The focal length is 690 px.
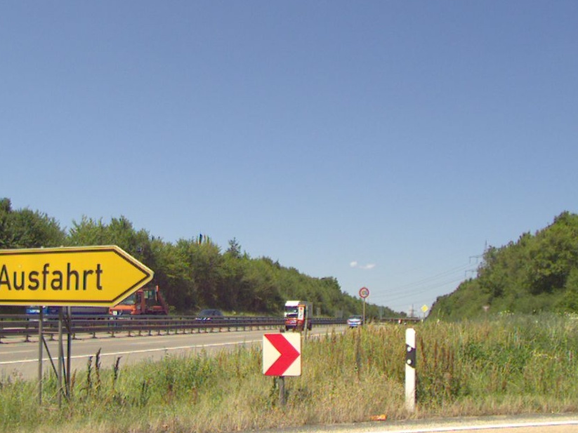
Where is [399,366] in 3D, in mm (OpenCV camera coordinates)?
(1565, 2112, 10307)

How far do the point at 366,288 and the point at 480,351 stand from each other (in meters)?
26.3

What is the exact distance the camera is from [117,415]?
6.66 metres

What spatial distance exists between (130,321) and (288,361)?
33.8 metres

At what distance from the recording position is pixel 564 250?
281 feet

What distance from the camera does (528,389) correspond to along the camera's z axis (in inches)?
408

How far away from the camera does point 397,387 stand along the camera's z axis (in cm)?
931

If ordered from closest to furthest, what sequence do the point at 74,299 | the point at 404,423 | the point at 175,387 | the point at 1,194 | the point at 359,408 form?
1. the point at 404,423
2. the point at 359,408
3. the point at 74,299
4. the point at 175,387
5. the point at 1,194

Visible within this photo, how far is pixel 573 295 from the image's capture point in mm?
77177

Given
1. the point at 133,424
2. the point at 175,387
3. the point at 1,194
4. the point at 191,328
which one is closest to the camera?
the point at 133,424

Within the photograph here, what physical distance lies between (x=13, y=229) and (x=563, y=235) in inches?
2458

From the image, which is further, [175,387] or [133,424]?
[175,387]

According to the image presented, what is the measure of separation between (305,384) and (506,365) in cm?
510

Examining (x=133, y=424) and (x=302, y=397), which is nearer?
(x=133, y=424)

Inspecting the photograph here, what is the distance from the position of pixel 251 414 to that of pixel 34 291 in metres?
3.54

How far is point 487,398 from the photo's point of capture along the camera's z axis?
9.13 m

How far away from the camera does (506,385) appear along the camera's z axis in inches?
446

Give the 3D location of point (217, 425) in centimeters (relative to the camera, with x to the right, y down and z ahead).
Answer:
(-75, 212, 711)

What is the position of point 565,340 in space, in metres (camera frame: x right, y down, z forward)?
(6.37, 2.88, 17.45)

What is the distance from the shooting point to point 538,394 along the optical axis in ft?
32.4

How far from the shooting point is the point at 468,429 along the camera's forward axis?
294 inches

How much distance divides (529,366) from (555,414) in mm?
5166

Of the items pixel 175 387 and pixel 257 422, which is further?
pixel 175 387
